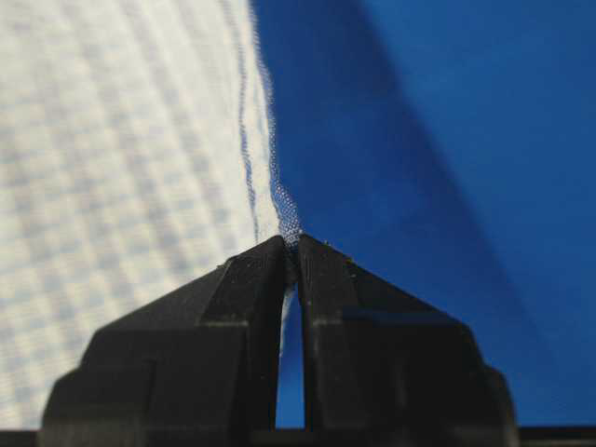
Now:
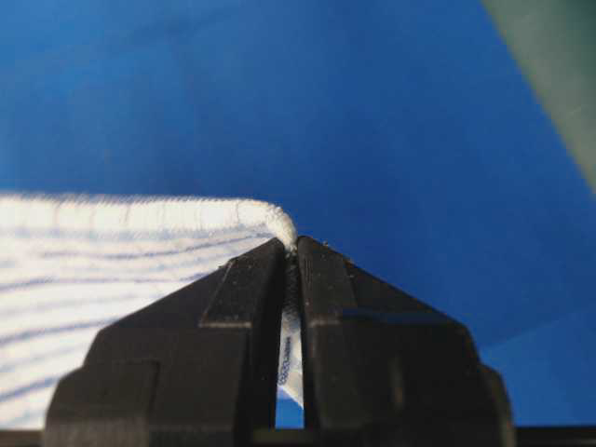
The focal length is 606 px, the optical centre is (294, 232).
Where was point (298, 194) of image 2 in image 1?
out of view
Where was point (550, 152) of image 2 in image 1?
out of view
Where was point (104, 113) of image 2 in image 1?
out of view
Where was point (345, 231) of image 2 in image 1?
out of view
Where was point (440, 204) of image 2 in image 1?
out of view
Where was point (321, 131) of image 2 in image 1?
out of view
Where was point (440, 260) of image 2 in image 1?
out of view
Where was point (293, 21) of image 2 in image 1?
out of view
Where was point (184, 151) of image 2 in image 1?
out of view
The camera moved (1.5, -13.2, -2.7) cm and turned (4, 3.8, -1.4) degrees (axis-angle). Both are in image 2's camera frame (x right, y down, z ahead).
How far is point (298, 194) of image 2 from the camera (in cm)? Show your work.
In image 1: out of view, so can't triangulate
Depth ≈ 35.8 cm
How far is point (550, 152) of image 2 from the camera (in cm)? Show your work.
In image 1: out of view, so can't triangulate
Depth ≈ 36.0 cm
